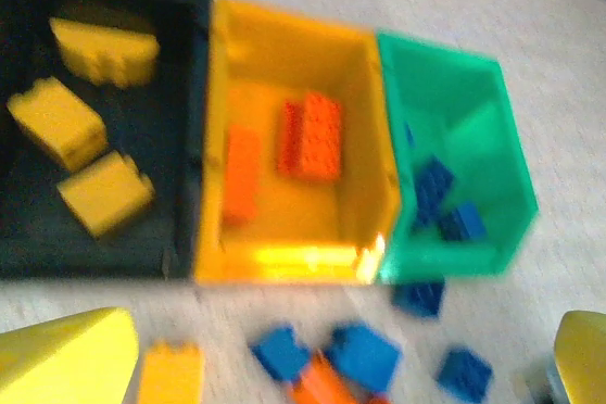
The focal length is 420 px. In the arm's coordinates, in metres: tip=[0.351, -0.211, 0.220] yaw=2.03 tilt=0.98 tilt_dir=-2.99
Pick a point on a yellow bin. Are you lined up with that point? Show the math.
Yellow bin: at (285, 262)
Where the gripper would land if it went straight down: (209, 357)
Offset right in the picture ≈ 0.034 m
Offset up in the picture ≈ 0.056 m
Picture right, in the arm's axes = (cos(yaw), sin(yaw)) = (cos(2.03), sin(2.03)) = (-0.443, 0.896)
Picture up, in the arm's axes = (-sin(yaw), cos(yaw)) = (-0.896, -0.443)
Move = offset right × picture right + offset up × picture up = 0.034 × (-0.443, 0.896) + 0.056 × (-0.896, -0.443) = (-0.065, 0.006) m
Target = tip + move = (0.351, -0.211) + (-0.065, 0.006) = (0.286, -0.205) m
Distance to move = √((-0.065)² + 0.006²) = 0.065 m
Lined up (within 0.02 m)? 0.065 ≥ 0.02, so no
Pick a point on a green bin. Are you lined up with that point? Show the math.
Green bin: at (447, 259)
Where the gripper would land if it went straight down: (209, 357)
Offset right in the picture ≈ 0.158 m
Offset up in the picture ≈ 0.070 m
Picture right, in the arm's axes = (cos(yaw), sin(yaw)) = (cos(2.03), sin(2.03)) = (-0.443, 0.896)
Picture up, in the arm's axes = (-sin(yaw), cos(yaw)) = (-0.896, -0.443)
Move = offset right × picture right + offset up × picture up = 0.158 × (-0.443, 0.896) + 0.070 × (-0.896, -0.443) = (-0.133, 0.111) m
Target = tip + move = (0.351, -0.211) + (-0.133, 0.111) = (0.218, -0.100) m
Distance to move = √((-0.133)² + 0.111²) = 0.173 m
Lined up (within 0.02 m)? 0.173 ≥ 0.02, so no
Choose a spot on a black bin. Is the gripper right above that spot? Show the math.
Black bin: at (79, 255)
Where the gripper would land if it went straight down: (209, 357)
Offset right in the picture ≈ -0.080 m
Offset up in the picture ≈ 0.047 m
Picture right, in the arm's axes = (cos(yaw), sin(yaw)) = (cos(2.03), sin(2.03)) = (-0.443, 0.896)
Picture up, in the arm's axes = (-sin(yaw), cos(yaw)) = (-0.896, -0.443)
Move = offset right × picture right + offset up × picture up = -0.080 × (-0.443, 0.896) + 0.047 × (-0.896, -0.443) = (-0.007, -0.093) m
Target = tip + move = (0.351, -0.211) + (-0.007, -0.093) = (0.344, -0.304) m
Distance to move = √((-0.007)² + (-0.093)²) = 0.093 m
Lined up (within 0.02 m)? 0.093 ≥ 0.02, so no
